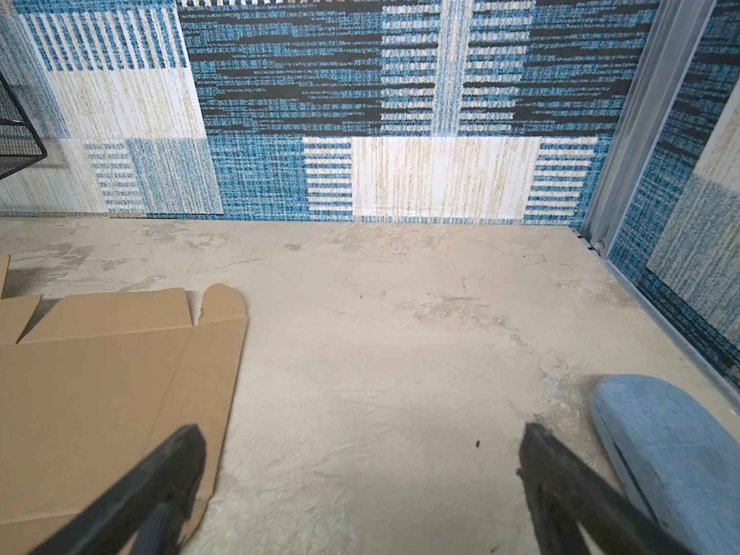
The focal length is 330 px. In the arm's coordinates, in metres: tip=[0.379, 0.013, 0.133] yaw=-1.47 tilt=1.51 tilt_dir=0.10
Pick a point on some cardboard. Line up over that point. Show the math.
Cardboard: pixel (34, 418)
Going straight down, the gripper lands: below the image
Gap right in the image ≈ -0.236 m
Gap up in the image ≈ 0.096 m
Image right, in the arm's axes = (cos(yaw), sin(yaw)) = (cos(-1.47), sin(-1.47)) = (0.101, -0.995)
Image up, in the arm's axes = (-sin(yaw), cos(yaw)) = (0.995, 0.101)
Move = gap right · image right + gap up · image up = -0.236 · (0.101, -0.995) + 0.096 · (0.995, 0.101) = (0.072, 0.245) m
Goal = tip + move = (0.379, 0.013) + (0.072, 0.245) = (0.451, 0.258) m
Distance to move = √(0.072² + 0.245²) = 0.255 m
Already lined up (within 0.02 m)? 0.255 ≥ 0.02, so no
